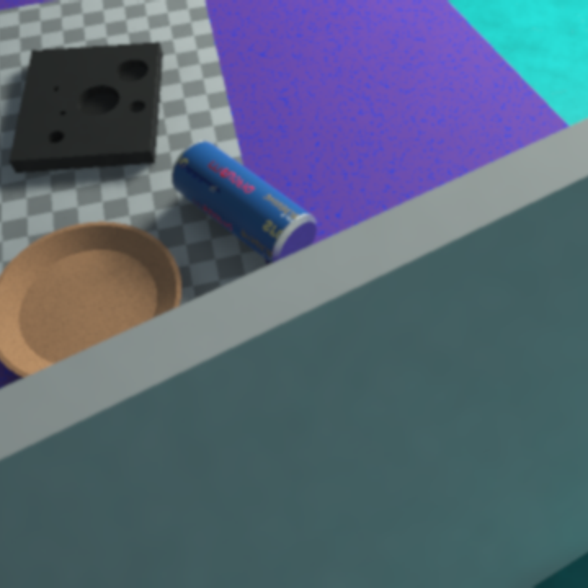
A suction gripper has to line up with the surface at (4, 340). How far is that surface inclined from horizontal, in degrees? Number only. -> 29
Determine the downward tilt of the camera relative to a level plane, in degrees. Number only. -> 57
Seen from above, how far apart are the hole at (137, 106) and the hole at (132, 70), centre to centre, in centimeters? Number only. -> 5.2
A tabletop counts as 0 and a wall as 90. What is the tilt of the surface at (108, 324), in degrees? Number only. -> 0
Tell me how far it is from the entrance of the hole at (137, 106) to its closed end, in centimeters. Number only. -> 0.6
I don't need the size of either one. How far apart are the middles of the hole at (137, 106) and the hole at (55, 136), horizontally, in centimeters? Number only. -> 8.1
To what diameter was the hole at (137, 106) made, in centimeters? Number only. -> 1.6
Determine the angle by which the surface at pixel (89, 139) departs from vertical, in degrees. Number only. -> 90
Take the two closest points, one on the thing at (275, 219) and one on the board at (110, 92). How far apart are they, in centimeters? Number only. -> 4.9
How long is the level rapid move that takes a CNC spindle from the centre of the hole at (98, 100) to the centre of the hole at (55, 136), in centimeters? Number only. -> 5.8
